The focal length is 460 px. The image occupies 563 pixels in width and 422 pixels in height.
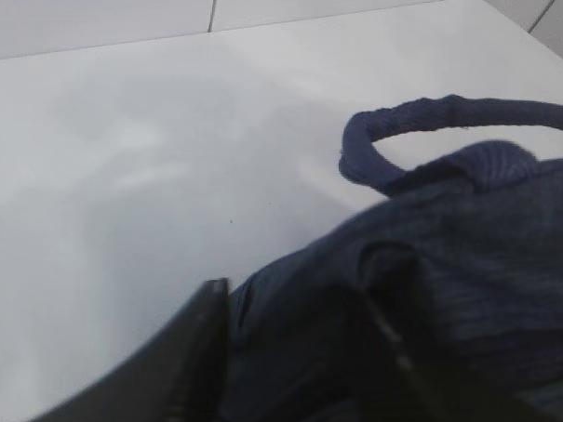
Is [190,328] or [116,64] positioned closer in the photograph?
[190,328]

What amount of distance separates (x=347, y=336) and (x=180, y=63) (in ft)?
1.10

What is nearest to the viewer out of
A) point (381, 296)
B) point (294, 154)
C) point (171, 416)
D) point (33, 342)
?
point (171, 416)

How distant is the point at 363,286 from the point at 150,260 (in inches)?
7.64

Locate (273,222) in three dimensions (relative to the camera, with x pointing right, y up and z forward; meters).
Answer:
(-0.006, -0.008, 0.316)

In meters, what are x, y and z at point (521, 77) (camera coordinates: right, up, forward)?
(0.281, 0.157, 0.535)

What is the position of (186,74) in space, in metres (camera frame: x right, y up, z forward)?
(-0.079, 0.114, 0.380)

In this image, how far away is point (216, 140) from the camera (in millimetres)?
346

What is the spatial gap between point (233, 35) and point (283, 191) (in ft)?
0.60

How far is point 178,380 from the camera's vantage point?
3.00 inches

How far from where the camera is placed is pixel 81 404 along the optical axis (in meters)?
0.07

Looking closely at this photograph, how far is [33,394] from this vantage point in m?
0.22

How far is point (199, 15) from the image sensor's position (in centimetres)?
41.4

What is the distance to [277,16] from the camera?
46.5cm

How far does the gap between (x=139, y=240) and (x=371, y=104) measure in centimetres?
24.9

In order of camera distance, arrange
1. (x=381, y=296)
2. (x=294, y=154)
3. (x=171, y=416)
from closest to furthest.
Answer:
(x=171, y=416), (x=381, y=296), (x=294, y=154)

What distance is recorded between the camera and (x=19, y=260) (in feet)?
0.84

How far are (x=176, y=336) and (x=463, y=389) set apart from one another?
0.05m

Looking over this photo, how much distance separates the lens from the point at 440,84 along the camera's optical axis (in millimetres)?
478

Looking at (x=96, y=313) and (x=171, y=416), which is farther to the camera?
(x=96, y=313)

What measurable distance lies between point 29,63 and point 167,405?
0.35 m

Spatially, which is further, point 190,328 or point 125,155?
point 125,155

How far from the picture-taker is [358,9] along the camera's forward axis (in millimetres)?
528
